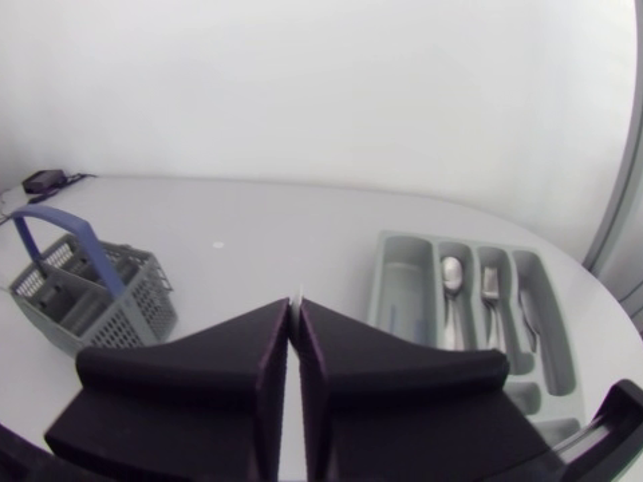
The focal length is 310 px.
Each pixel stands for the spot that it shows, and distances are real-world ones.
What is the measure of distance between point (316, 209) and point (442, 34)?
46.9 centimetres

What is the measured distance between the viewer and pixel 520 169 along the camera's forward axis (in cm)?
60.8

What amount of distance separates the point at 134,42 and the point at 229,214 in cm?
57.7

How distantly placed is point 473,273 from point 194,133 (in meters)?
0.726

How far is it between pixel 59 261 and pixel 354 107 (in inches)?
25.51

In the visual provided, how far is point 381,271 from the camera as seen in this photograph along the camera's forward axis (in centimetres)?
40.2

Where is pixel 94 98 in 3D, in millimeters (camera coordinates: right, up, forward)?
(-729, 458, 703)

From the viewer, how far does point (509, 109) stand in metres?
0.536

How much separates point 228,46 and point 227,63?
0.044 metres

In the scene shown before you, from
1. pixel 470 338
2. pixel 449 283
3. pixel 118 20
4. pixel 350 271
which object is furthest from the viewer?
pixel 118 20

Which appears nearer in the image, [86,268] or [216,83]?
[86,268]

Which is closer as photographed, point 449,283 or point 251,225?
point 449,283

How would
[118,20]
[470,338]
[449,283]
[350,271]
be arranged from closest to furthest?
[470,338], [449,283], [350,271], [118,20]

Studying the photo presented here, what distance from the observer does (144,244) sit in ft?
1.797

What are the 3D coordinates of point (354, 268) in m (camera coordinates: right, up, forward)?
(0.053, -0.045, 0.492)

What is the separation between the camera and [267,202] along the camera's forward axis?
67.1 centimetres

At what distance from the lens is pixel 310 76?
596 mm

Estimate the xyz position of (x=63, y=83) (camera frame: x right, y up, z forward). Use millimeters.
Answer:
(-909, 554, 679)

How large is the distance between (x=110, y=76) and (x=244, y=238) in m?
0.692

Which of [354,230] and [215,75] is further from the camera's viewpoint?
[215,75]

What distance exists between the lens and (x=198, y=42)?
1.888ft

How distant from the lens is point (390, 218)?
61.1 centimetres

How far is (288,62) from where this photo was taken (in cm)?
58.2
